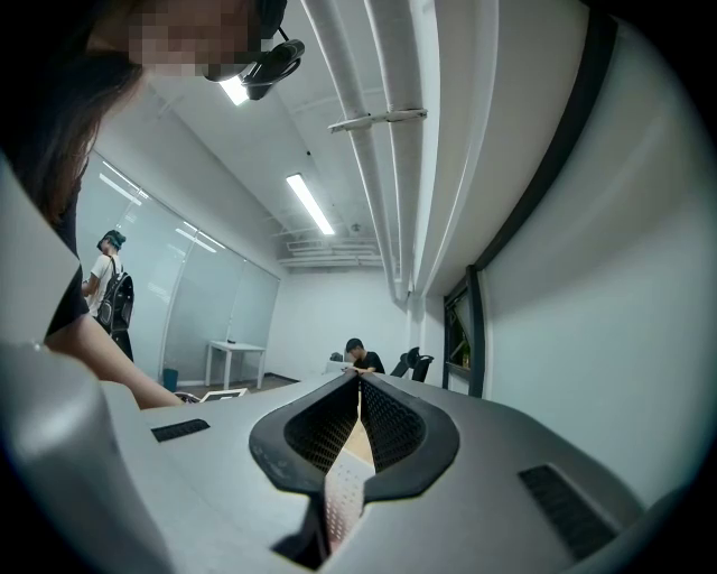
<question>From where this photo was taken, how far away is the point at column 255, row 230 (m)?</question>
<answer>Maybe 3.06 metres.</answer>
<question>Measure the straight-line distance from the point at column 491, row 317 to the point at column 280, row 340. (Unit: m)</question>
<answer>Somewhere around 3.86 metres.</answer>
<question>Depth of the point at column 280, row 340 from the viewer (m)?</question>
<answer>3.56 metres from the camera.</answer>
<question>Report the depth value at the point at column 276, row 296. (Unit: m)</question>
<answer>Depth: 3.84 metres.</answer>
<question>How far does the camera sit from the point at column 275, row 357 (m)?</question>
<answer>3.45 metres from the camera.</answer>
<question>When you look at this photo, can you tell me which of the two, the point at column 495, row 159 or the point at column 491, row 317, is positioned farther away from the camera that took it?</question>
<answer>The point at column 491, row 317 is farther.</answer>
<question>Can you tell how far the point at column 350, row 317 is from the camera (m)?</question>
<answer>Roughly 3.48 metres from the viewpoint.</answer>
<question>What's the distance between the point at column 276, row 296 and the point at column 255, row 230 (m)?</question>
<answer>Roughly 1.60 metres.</answer>
